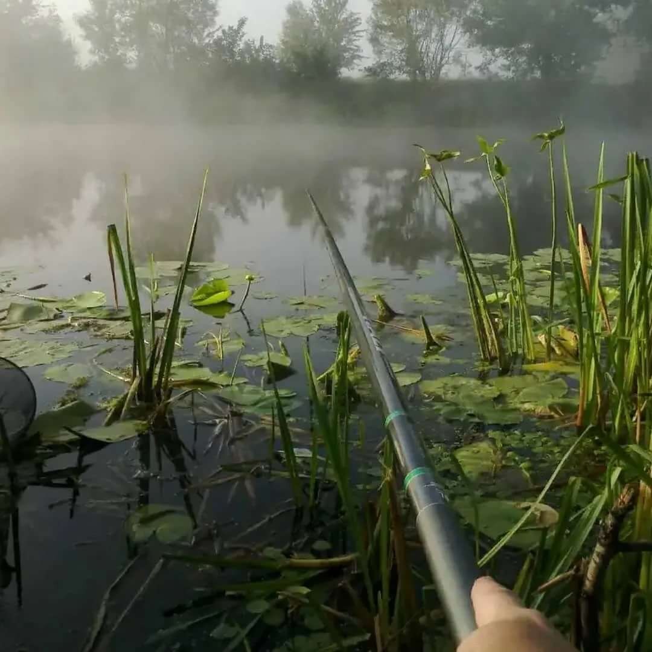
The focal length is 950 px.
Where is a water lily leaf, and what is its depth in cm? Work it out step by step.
Position in the image: (506, 519)
Opposite edges: (456, 508), (552, 526)
Size in pixels = √((552 - 456)² + (526 - 508)²) = 98 px
Actual size ≈ 19.0 cm
Depth = focal length × actual size / size in pixels = 950 × 19.0 / 98 = 184.2 cm
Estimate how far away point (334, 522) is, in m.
1.921
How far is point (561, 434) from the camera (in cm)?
232.4
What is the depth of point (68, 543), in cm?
184.8
